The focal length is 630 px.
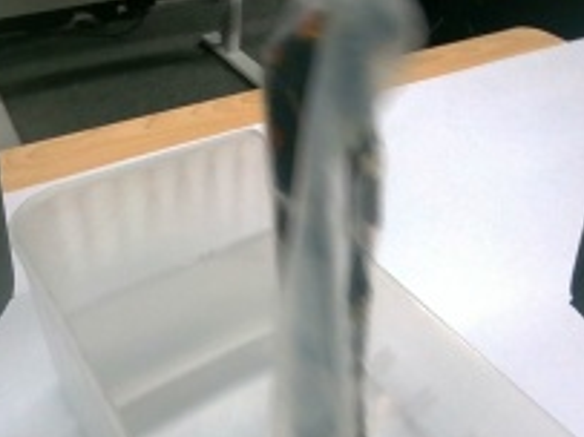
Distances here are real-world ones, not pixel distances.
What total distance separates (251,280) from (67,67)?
181.1cm

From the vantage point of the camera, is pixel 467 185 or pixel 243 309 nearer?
pixel 243 309

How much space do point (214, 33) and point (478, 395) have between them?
6.513 feet

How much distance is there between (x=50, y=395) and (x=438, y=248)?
22.7 cm

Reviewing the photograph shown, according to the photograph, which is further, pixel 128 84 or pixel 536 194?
pixel 128 84

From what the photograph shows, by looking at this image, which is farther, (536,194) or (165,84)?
(165,84)

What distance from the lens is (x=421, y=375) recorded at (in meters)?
0.268

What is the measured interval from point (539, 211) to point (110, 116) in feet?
4.797

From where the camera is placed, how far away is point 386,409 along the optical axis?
28.5 centimetres

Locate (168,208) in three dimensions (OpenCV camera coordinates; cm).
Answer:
(-5.3, -0.4, 26.5)

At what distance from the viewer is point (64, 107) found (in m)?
1.701

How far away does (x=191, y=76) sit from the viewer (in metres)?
1.916

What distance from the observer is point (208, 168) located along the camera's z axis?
0.271 meters

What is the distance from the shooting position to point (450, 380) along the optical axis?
0.840 feet

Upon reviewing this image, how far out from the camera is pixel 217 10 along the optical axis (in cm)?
233.2

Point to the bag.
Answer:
(329, 228)

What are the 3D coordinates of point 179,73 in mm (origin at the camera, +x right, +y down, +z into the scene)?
(-352, -454, 1919)

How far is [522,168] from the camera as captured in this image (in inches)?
17.86
